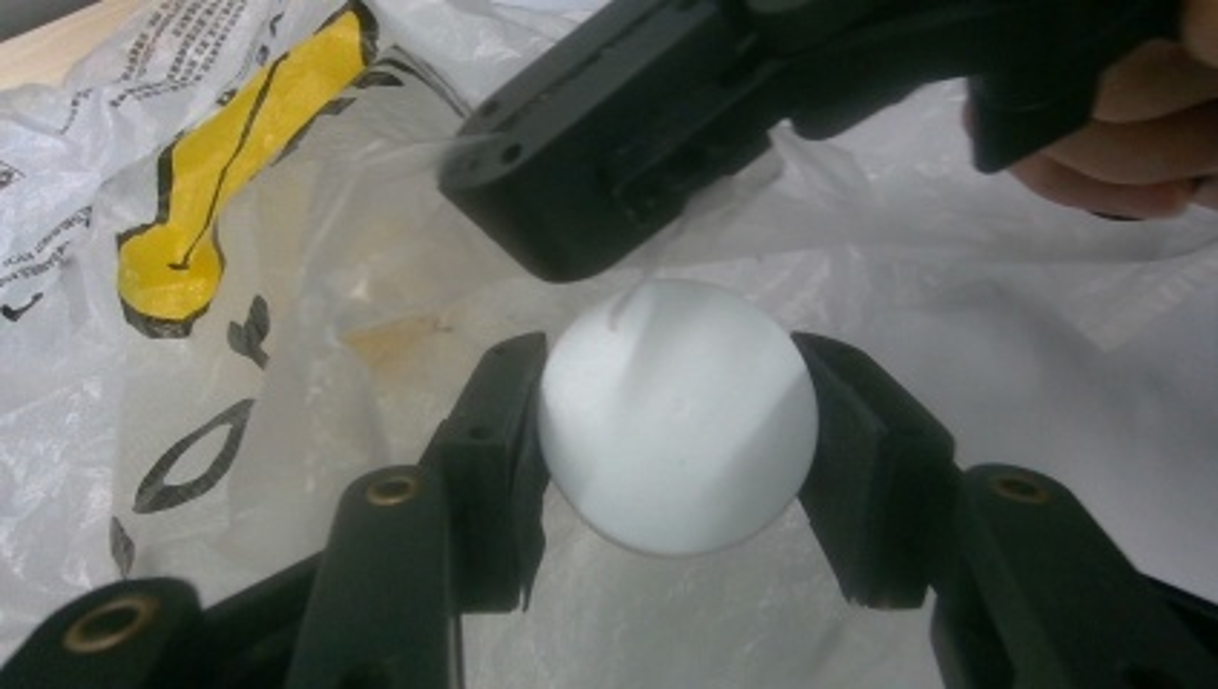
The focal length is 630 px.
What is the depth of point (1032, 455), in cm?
20.8
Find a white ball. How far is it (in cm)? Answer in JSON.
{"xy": [679, 394], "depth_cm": 7.6}
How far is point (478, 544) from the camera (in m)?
0.072
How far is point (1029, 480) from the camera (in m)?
0.067
